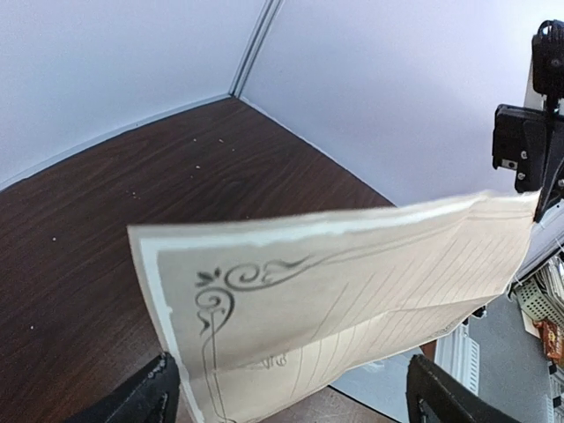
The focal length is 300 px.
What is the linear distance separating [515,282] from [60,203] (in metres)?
1.092

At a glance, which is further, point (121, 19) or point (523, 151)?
point (121, 19)

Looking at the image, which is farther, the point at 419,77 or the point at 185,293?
the point at 419,77

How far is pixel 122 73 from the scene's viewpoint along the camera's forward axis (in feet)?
1.402

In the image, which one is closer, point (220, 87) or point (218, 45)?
point (218, 45)

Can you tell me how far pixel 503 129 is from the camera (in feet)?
0.635

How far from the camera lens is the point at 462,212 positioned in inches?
4.41

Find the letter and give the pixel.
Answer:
(352, 291)

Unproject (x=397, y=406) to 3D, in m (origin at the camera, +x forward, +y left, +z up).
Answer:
(0.347, -0.153, -0.263)

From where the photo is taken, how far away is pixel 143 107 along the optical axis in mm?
533

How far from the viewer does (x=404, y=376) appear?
388 mm

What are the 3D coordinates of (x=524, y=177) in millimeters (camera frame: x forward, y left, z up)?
(177, -179, 33)

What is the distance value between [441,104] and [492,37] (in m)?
0.216

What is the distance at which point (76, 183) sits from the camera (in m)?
0.371

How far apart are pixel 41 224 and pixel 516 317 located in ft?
3.513

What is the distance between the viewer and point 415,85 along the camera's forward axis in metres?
0.620

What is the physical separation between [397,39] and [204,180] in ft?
1.785

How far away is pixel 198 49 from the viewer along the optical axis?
0.564m
